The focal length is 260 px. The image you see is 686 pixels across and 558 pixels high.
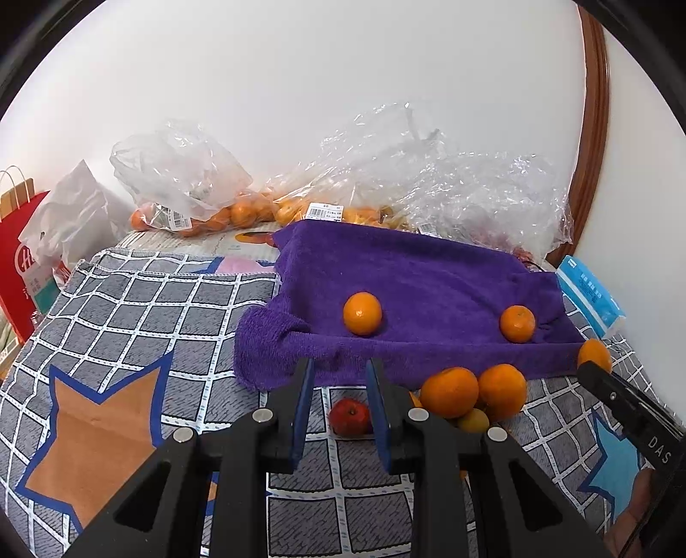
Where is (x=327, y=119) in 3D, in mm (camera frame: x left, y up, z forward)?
(19, 301, 370)

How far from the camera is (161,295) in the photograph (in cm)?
21.9

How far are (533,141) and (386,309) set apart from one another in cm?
54.9

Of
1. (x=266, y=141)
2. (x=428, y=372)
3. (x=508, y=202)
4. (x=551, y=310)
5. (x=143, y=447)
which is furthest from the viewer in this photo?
(x=266, y=141)

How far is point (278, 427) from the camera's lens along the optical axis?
73 millimetres

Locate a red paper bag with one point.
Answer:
[22, 257]

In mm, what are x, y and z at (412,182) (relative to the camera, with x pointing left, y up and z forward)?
(-115, 182, 375)

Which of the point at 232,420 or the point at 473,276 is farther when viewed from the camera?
the point at 473,276

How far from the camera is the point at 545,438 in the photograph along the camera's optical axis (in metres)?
0.144

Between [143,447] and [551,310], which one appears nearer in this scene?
[143,447]

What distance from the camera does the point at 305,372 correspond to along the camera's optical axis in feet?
0.333

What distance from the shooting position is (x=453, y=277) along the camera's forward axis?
0.313 m

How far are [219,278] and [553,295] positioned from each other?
0.399 metres

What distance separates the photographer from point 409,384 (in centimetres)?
17.0

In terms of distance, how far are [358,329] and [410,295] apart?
0.097 m

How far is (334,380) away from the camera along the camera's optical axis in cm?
17.2

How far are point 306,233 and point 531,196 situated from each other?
328mm

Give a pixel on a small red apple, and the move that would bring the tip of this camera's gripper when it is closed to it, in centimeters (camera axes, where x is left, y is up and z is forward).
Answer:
(348,416), offset (-0.6, -3.4, 1.1)

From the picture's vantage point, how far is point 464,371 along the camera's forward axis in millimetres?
156
